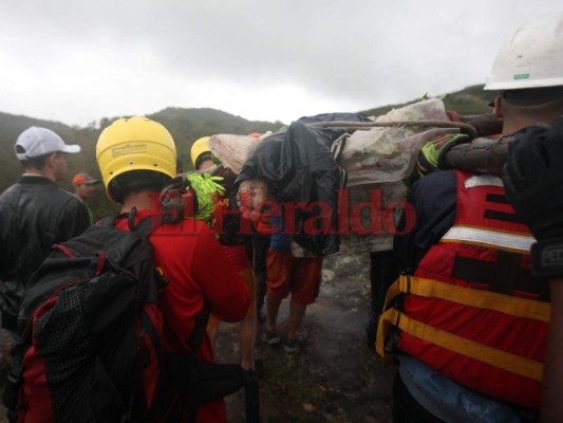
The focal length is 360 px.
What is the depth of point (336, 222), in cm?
100.7
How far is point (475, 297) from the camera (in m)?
0.816
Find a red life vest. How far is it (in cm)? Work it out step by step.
Pixel: (476, 299)
Edges: (470, 175), (481, 392)
Size in pixels = √((481 − 470)² + (392 − 175)²) = 217 px
True size ≈ 48.5 cm
Distance from the camera = focal length × true size / size in pixels = 360 × 48.5 / 217 = 80.5 cm
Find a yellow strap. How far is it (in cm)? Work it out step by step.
Pixel: (467, 347)
Edges: (385, 315), (541, 374)
Size in pixels = √((541 − 385)² + (374 − 315)²) = 167 px
True size ≈ 37.6 cm
Distance from the camera = focal length × true size / size in pixels = 360 × 37.6 / 167 = 81.1 cm
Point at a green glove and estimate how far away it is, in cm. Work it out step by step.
Pixel: (437, 151)
Edges: (416, 169), (464, 133)
Size in pixels = √((464 − 416)² + (169 − 133)²) = 60 px
True size ≈ 15.9 cm
Distance from the camera = focal length × true size / size in pixels = 360 × 15.9 / 60 = 95.4 cm
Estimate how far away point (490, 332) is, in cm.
80.5
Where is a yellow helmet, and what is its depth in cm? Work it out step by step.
Pixel: (135, 148)
Edges: (96, 150), (175, 146)
Size in pixels = √((175 − 96)² + (150 − 146)²) = 79 px
True size ≈ 23.6 cm
Distance from the camera = focal length × true size / size in pixels = 360 × 23.6 / 79 = 107.5 cm
